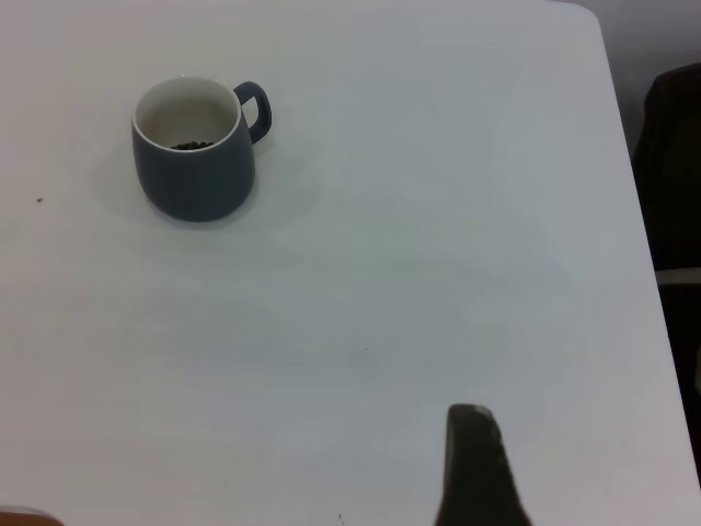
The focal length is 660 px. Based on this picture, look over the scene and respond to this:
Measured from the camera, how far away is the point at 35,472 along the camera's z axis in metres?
0.434

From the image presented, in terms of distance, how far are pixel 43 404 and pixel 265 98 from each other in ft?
0.915

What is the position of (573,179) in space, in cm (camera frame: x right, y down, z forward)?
(19.7, -7.7, 57.6)

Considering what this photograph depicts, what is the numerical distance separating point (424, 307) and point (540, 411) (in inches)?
4.35

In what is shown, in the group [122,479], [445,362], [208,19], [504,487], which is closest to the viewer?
[504,487]

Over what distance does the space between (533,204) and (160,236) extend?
30.7 centimetres

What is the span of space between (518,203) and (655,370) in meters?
0.168

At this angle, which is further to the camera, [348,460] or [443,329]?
[443,329]

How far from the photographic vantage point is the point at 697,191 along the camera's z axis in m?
0.698

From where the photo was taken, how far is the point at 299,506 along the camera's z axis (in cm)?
43.1

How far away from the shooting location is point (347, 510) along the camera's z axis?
0.431 meters

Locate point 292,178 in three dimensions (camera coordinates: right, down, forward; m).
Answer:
(-0.044, -0.077, 0.563)

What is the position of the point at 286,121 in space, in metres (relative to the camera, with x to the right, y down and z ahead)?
(-0.052, -0.132, 0.594)

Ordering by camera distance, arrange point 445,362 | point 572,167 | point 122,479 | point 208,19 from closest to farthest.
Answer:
1. point 122,479
2. point 445,362
3. point 572,167
4. point 208,19

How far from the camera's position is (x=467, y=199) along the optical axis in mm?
559

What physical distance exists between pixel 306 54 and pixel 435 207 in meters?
0.207

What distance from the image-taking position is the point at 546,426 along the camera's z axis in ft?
1.525

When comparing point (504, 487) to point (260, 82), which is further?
point (260, 82)

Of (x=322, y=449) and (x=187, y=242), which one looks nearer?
(x=322, y=449)

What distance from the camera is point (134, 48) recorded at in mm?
628

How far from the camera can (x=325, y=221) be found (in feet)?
1.778

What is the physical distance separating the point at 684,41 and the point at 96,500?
2.367 feet

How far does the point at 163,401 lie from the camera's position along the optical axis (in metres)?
0.461
